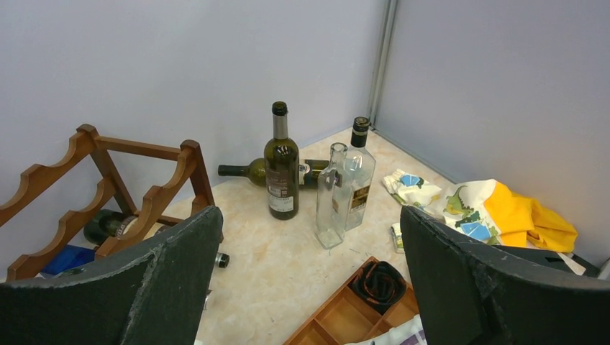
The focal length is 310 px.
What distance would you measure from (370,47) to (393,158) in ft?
1.114

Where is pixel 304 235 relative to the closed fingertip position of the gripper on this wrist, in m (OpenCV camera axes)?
(-0.012, 0.125, 0.566)

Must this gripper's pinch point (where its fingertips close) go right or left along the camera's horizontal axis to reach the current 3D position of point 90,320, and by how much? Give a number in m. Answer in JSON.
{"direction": "left", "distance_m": 0.044}

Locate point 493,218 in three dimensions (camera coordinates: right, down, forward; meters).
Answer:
(0.395, 0.098, 0.663)

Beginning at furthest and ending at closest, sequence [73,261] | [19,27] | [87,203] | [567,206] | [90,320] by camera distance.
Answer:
1. [567,206]
2. [87,203]
3. [73,261]
4. [19,27]
5. [90,320]

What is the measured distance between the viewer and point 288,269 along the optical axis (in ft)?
2.132

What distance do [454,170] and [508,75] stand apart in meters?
0.309

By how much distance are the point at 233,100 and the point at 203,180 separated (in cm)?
25.9

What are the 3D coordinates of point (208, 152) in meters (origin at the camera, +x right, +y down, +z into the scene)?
(-0.257, -0.050, 0.785)

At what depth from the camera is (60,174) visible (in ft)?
1.688

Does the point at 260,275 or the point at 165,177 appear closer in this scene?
the point at 260,275

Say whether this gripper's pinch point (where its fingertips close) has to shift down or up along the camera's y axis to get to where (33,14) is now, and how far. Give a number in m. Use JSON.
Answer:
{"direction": "up", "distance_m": 0.255}

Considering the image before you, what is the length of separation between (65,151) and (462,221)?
80.8 centimetres

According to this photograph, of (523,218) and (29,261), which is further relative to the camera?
(523,218)

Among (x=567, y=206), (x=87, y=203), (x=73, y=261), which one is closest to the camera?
(x=73, y=261)

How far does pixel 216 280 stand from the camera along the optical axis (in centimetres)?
62.6

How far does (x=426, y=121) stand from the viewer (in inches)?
37.04

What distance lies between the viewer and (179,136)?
2.343 feet

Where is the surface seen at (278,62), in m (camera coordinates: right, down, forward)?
(-0.077, -0.271, 0.768)

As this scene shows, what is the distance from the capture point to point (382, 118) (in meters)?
1.086

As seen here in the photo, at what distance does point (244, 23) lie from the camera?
66.1 centimetres

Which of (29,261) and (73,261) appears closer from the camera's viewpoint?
(29,261)

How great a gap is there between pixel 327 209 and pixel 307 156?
1.123 ft

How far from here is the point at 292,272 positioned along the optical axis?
0.644 m

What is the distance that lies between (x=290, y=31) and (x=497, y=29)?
47.0 cm

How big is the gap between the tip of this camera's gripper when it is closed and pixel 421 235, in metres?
0.052

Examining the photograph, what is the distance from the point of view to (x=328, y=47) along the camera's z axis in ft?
2.735
